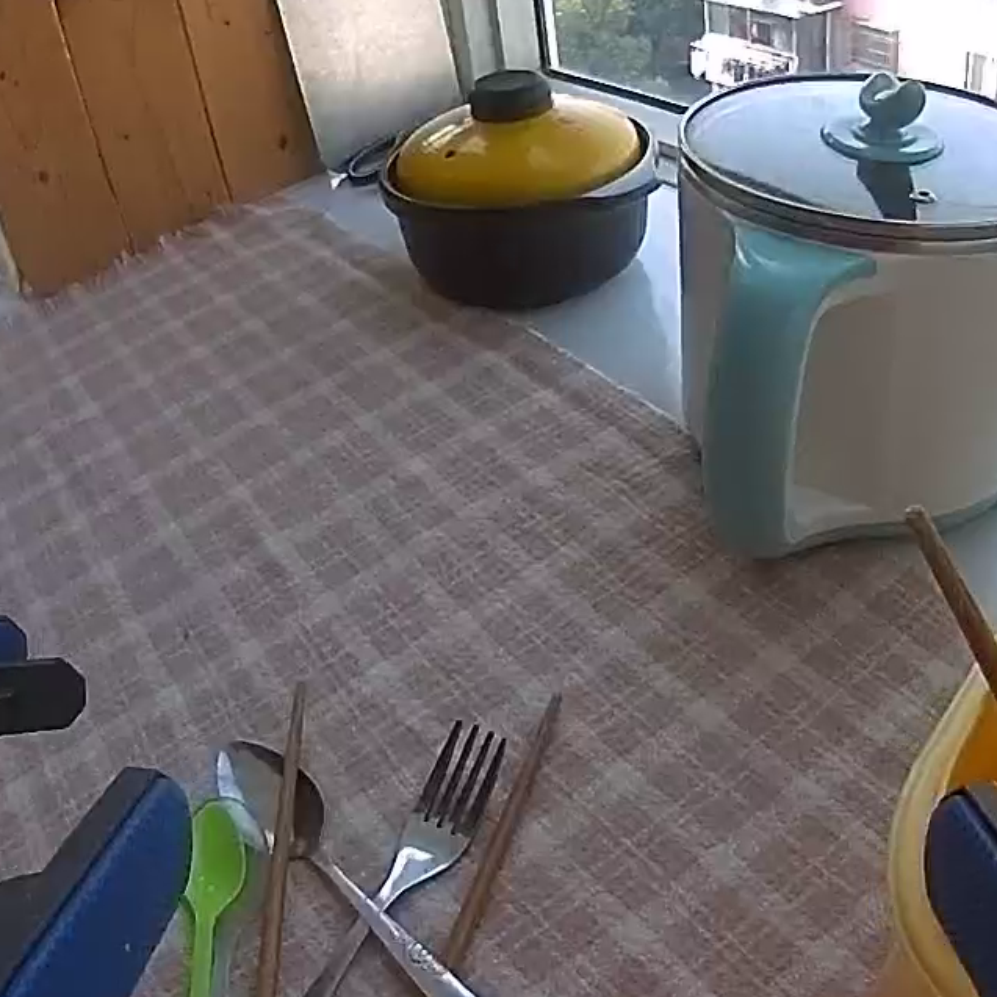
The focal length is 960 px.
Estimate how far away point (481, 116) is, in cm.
52.7
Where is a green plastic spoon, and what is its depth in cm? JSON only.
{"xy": [216, 869], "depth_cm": 30.3}
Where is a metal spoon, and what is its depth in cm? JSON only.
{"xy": [443, 989], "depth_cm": 26.7}
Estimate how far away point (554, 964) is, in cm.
27.9
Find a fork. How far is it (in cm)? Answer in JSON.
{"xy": [443, 820], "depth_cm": 32.1}
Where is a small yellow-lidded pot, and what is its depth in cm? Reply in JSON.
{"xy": [521, 197], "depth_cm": 50.5}
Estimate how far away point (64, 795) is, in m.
0.34
